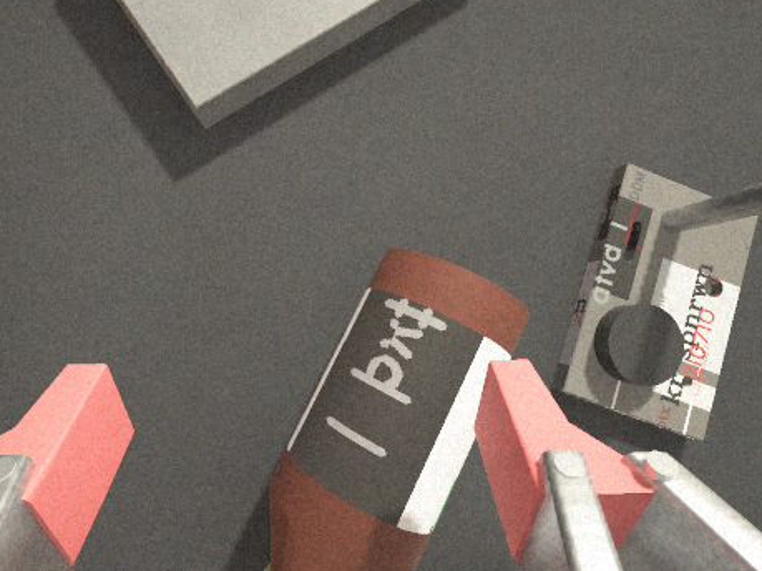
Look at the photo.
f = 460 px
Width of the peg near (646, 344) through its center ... 3.1 centimeters
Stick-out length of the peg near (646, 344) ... 0.9 centimeters
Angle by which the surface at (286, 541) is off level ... 55 deg
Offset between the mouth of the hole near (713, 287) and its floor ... 0.5 centimeters
